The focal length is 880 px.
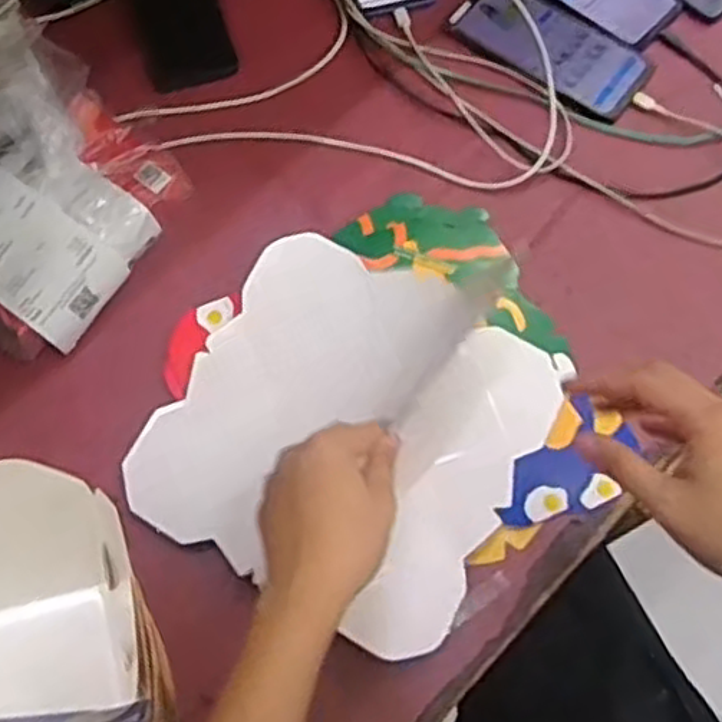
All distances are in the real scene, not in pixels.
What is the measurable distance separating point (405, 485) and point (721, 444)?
246mm

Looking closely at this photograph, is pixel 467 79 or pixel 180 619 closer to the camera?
pixel 180 619

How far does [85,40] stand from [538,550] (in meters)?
0.551

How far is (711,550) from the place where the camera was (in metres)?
0.427

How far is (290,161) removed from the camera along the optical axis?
0.713 meters

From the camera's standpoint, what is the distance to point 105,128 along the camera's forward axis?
2.160 feet

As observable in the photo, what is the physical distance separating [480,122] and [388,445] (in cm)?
35.1

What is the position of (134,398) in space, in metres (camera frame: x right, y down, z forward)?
(-0.178, 0.028, 0.671)

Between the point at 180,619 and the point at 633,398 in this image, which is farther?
the point at 180,619

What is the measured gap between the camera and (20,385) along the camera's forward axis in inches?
25.44

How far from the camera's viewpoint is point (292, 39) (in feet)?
2.500

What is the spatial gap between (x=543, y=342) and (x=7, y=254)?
0.405 m

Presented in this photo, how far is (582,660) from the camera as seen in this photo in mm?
636

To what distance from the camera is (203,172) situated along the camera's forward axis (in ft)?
2.272

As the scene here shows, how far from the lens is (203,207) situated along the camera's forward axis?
0.692m

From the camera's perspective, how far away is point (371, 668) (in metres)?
0.593

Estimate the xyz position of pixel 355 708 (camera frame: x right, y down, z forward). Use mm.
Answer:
(-7, 222, 591)

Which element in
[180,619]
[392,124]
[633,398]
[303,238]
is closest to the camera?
[633,398]

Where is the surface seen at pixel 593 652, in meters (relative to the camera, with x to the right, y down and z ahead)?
(0.154, 0.195, 0.638)

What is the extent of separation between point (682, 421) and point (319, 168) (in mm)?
384

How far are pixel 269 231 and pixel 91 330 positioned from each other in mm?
163

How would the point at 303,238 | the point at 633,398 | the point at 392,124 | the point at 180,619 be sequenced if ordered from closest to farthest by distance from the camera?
1. the point at 633,398
2. the point at 180,619
3. the point at 303,238
4. the point at 392,124
